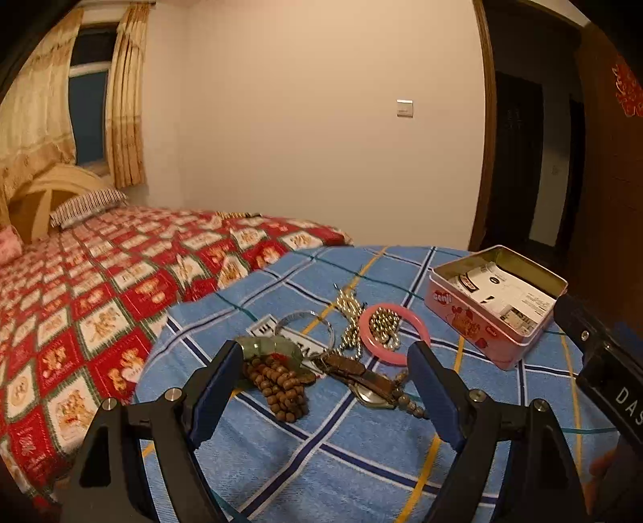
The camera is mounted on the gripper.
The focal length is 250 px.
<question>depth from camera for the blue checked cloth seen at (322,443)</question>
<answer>0.5ft</answer>
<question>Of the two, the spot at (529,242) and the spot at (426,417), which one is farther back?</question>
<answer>The spot at (529,242)</answer>
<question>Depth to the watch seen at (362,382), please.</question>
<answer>0.6ft</answer>
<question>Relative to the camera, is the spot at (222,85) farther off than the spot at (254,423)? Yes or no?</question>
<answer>Yes</answer>
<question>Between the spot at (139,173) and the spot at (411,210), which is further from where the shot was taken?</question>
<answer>The spot at (139,173)</answer>
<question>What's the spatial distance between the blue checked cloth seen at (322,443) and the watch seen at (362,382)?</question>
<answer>0.2ft</answer>
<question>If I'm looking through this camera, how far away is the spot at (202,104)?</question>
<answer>4.8ft</answer>
